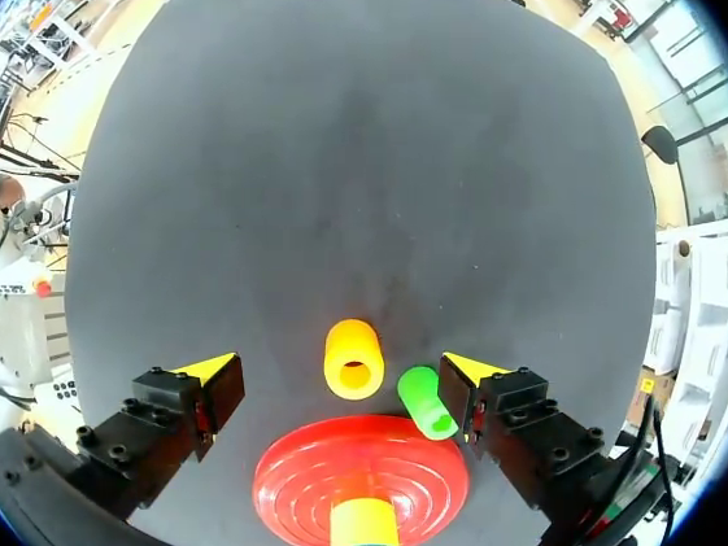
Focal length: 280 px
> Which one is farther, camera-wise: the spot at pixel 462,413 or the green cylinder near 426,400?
green cylinder near 426,400
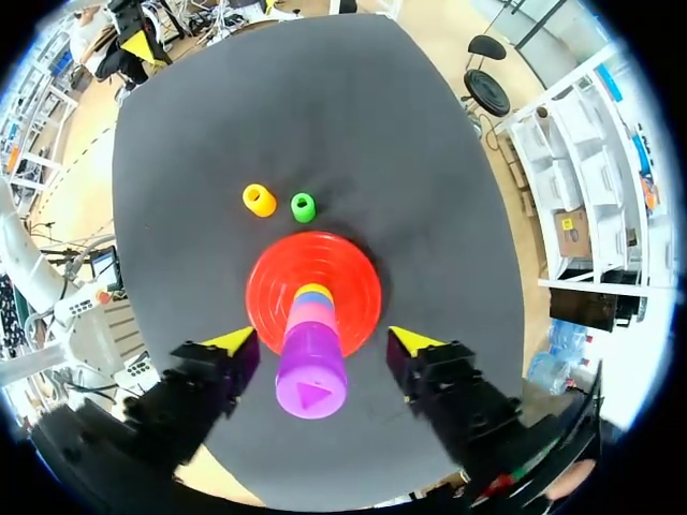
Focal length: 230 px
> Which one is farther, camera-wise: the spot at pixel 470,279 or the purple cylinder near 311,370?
spot at pixel 470,279
